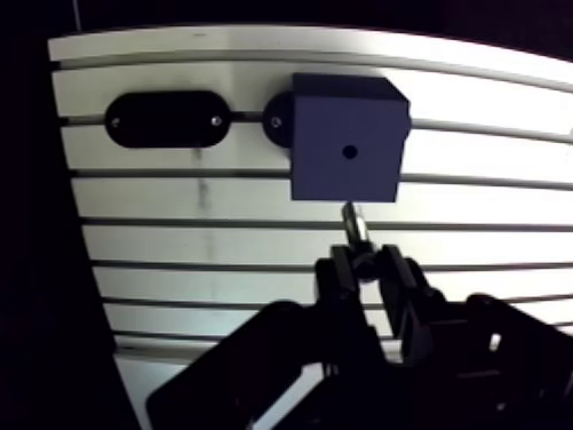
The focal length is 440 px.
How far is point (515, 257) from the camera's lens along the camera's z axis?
422 millimetres

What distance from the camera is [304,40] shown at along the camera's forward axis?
12.32 inches

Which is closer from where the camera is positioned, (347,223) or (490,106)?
(347,223)

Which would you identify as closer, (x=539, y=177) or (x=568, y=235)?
(x=539, y=177)

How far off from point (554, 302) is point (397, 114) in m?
0.362

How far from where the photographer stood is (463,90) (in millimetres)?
332

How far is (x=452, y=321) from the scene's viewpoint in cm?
11.2

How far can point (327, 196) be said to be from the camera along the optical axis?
301 millimetres

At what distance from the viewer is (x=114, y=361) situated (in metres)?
0.484

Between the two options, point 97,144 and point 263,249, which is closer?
point 97,144

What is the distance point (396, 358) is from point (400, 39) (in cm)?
35.1

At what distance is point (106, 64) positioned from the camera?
32.2 centimetres

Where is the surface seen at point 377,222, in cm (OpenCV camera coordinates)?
(8.4, 0.7, 40.0)

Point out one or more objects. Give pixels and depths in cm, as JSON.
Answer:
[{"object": "block", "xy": [350, 154], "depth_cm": 29.0}, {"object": "black plate", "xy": [166, 118], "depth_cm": 33.0}, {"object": "bolt", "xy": [353, 223], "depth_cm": 19.7}]

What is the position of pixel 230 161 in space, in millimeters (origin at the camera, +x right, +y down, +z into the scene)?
(-47, -44, 363)

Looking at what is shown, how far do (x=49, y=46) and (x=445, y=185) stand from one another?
36.4 cm

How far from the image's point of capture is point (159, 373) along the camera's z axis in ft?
1.586

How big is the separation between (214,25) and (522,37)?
25.2 centimetres
